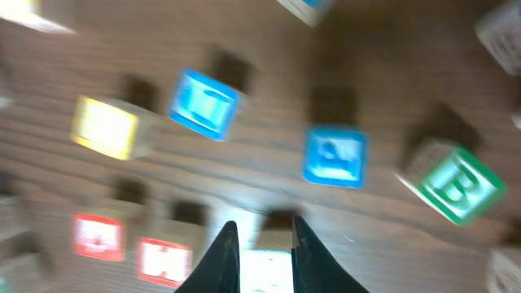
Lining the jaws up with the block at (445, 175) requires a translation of 9.4 cm to the right and 0.3 cm up.
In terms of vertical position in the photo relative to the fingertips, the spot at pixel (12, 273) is further down.
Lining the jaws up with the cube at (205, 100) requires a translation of 3.0 cm to the left and 3.3 cm up.
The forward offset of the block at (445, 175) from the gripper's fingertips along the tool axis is 4.2 cm.
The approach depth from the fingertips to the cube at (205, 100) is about 7.2 cm.
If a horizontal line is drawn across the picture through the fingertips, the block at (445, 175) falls above it.
